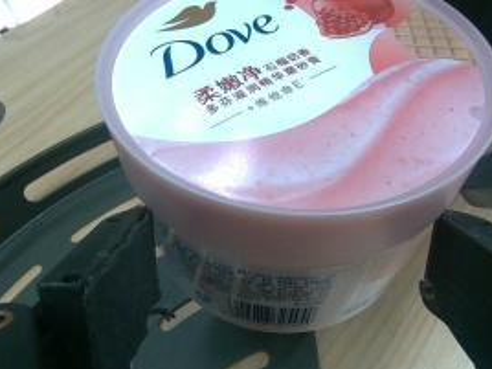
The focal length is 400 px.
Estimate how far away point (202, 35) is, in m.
0.088
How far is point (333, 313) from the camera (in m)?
0.100
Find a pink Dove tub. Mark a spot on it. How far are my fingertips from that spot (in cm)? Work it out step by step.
Where the fingertips would meet: at (289, 247), depth ~ 11.4 cm
Pink Dove tub: at (305, 114), depth ~ 7.5 cm
Forward = object depth - fingertip depth = 7.5 - 11.4 = -3.9 cm
Right of the fingertips ~ 0.0 cm
Down from the fingertips ~ -2.7 cm
Total distance = sqrt(forward**2 + right**2 + down**2) = sqrt((-3.9)**2 + 0.0**2 + (-2.7)**2) = 4.7 cm
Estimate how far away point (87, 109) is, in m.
0.299
